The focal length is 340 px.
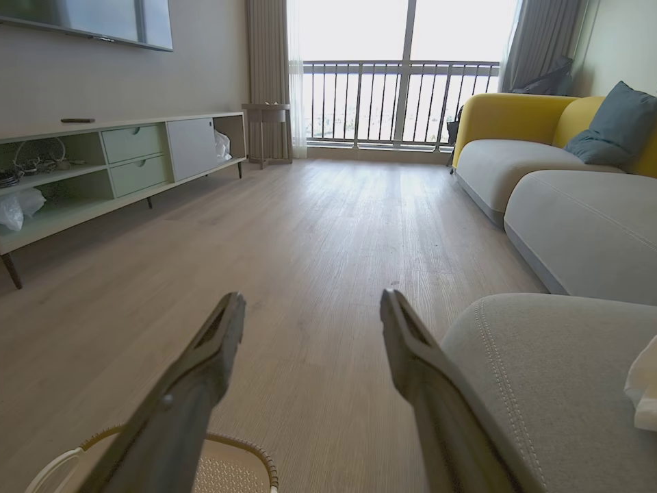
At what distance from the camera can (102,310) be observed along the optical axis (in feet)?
3.294

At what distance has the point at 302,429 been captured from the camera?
670mm

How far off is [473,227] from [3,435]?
72.02 inches

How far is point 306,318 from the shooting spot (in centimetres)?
100.3

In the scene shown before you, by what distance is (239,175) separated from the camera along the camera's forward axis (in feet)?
8.812

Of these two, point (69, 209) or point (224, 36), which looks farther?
point (224, 36)

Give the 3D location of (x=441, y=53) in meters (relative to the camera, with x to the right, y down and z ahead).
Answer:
(1.051, -1.797, 3.195)

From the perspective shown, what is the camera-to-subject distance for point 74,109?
1540 mm

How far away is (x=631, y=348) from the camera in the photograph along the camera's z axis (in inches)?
14.54

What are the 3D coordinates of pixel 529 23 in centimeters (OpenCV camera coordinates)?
(163.8, -182.0, 280.9)

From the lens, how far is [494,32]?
3.040m

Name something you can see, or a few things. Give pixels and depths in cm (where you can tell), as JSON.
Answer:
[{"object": "low TV cabinet", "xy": [63, 175], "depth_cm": 118.7}, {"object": "balcony window", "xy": [392, 103]}]

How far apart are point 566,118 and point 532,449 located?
2.483 m

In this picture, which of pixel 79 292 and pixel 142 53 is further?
pixel 142 53

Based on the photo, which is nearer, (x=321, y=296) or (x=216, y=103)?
(x=321, y=296)

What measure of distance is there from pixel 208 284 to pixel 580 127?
2155 mm

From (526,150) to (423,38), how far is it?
199.2 centimetres

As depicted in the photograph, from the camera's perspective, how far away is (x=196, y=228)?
1.638m
